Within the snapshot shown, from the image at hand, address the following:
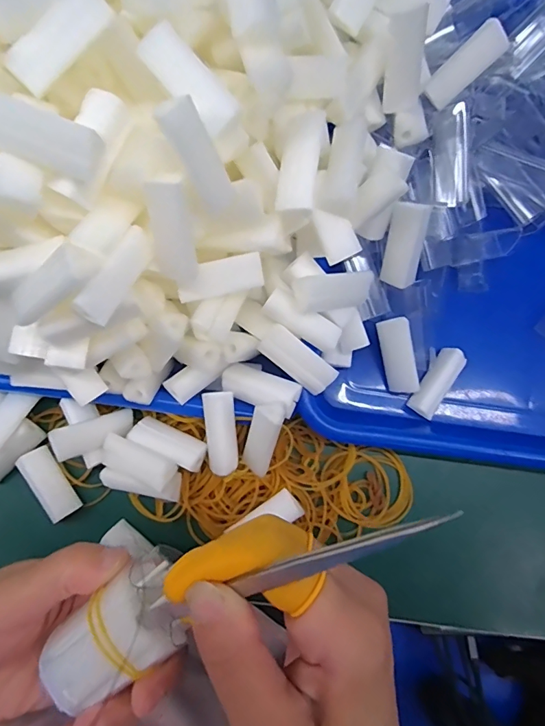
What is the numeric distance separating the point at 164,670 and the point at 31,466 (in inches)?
5.90

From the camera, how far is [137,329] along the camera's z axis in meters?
0.22

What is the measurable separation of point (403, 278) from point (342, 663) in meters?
0.19

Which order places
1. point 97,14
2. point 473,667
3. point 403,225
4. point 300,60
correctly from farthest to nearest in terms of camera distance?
point 473,667 > point 403,225 > point 300,60 > point 97,14

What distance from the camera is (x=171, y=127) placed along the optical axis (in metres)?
0.17

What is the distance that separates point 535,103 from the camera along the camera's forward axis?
0.959 ft

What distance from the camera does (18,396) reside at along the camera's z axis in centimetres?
27.2

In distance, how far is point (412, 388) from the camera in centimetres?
27.3

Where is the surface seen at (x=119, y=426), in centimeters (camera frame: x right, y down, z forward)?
(-9.2, 3.8, 26.3)

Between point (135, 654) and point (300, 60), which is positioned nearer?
point (135, 654)

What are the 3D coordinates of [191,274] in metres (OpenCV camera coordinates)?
(-0.041, -0.045, 0.222)

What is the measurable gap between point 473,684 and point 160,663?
426 millimetres

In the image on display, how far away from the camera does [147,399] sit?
252mm

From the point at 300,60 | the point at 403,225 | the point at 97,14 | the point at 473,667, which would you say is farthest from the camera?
the point at 473,667

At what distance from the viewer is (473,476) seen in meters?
0.32

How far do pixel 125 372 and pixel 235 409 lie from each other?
0.07 m

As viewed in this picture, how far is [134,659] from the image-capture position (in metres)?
0.17

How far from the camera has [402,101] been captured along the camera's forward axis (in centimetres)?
24.2

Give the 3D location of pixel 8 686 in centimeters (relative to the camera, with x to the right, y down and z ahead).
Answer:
(-12.3, 15.0, 20.4)

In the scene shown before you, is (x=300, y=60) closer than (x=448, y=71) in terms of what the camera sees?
Yes

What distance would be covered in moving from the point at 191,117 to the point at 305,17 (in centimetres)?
8.5

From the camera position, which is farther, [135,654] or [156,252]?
[156,252]

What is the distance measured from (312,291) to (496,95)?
0.659 feet
